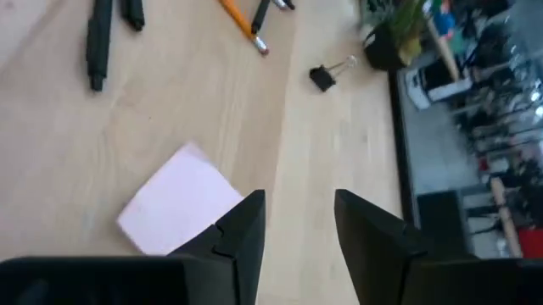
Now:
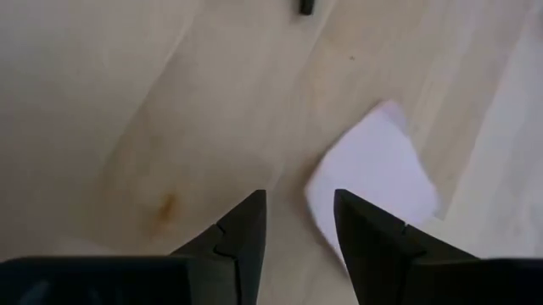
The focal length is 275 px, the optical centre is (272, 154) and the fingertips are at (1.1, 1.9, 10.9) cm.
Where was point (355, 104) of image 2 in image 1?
[160, 149]
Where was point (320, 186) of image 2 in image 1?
[136, 216]
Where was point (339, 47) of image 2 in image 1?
[136, 110]
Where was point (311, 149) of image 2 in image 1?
[123, 190]
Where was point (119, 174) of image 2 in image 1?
out of view
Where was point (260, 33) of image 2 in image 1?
[59, 108]
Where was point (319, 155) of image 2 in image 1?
[132, 193]
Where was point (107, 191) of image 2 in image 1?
out of view
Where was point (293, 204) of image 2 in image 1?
[112, 235]
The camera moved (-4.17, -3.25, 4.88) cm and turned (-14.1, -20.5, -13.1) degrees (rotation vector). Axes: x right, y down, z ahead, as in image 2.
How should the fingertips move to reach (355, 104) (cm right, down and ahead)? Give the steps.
Match in image 1: (160, 149)
Lens distortion: small
Without the rotation = (160, 149) rotated by (14.1, 20.5, 13.1) degrees = (273, 69)
Shift in x = 273 - 355 = -82 px
Pixels from centre = 273 - 272 = 1 px
Depth = (focal length × move right - pixels from centre × move ahead) / shift = (275 × (-4.17) - 1 × 4.88) / (-82) = (-1146.75 - 4.88) / (-82) = -1151.63 / (-82) = 14.0 cm
Right of the camera = (x - centre x) × depth / focal length = (355 - 272) × 14.0 / 275 = 4.2 cm
Down from the camera = (y - centre y) × depth / focal length = (104 - 154) × 14.0 / 275 = -2.5 cm
From the fingertips = (right, down, depth) - fingertips = (4.2, -2.5, 14.0) - (1.1, 1.9, 10.9) = (3.1, -4.4, 3.1) cm
Between the fingers? no
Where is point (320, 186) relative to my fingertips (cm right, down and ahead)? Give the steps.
Match in image 1: (136, 216)
Lens distortion: small
Without the rotation = (136, 216) rotated by (14.1, 20.5, 13.1) degrees = (243, 126)
Shift in x = 243 - 320 = -77 px
Pixels from centre = 243 - 272 = -29 px
Depth = (focal length × move right - pixels from centre × move ahead) / shift = (275 × (-4.17) - (-29) × 4.88) / (-77) = (-1146.75 - (-141.52)) / (-77) = -1005.23 / (-77) = 13.1 cm
Right of the camera = (x - centre x) × depth / focal length = (320 - 272) × 13.1 / 275 = 2.3 cm
Down from the camera = (y - centre y) × depth / focal length = (186 - 154) × 13.1 / 275 = 1.5 cm
From the fingertips = (right, down, depth) - fingertips = (2.3, 1.5, 13.1) - (1.1, 1.9, 10.9) = (1.2, -0.4, 2.2) cm
Between the fingers? no
